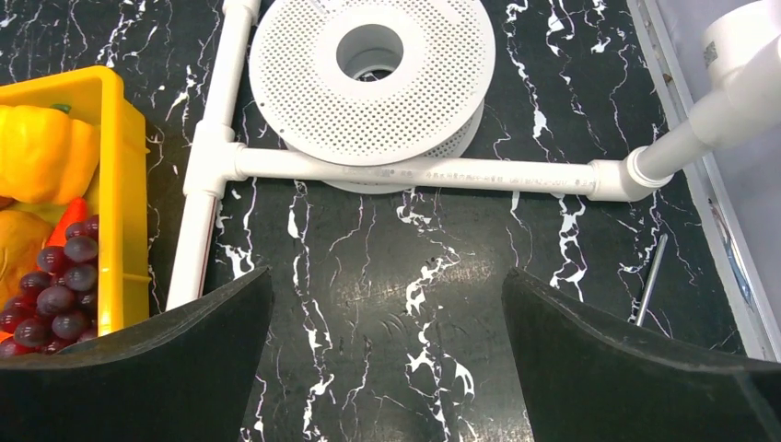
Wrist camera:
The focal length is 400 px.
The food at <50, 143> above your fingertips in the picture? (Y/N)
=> Y
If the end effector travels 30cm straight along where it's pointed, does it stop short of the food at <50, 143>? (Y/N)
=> N
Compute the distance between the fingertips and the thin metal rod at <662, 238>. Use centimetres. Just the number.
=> 30
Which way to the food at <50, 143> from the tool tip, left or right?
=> left
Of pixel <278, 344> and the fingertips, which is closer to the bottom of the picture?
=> pixel <278, 344>
